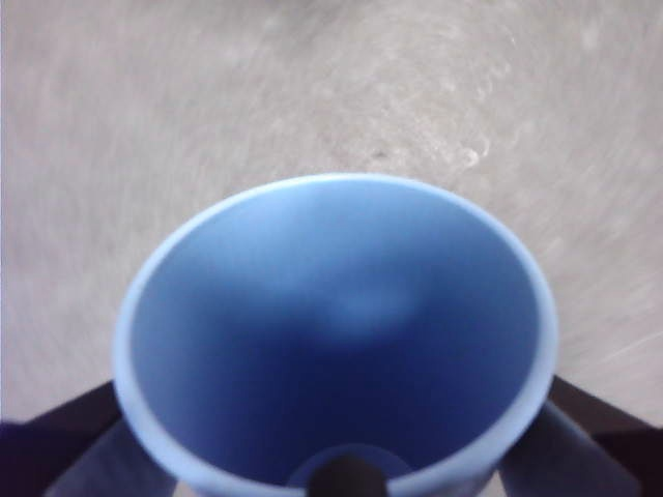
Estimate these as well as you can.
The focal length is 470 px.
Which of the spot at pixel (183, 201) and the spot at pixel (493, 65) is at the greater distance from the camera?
the spot at pixel (493, 65)
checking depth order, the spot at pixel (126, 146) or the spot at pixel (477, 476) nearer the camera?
the spot at pixel (477, 476)
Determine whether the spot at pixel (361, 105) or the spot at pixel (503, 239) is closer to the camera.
the spot at pixel (503, 239)
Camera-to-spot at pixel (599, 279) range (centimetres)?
27.6 cm
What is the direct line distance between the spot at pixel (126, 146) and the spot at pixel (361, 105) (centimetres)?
11.5 cm
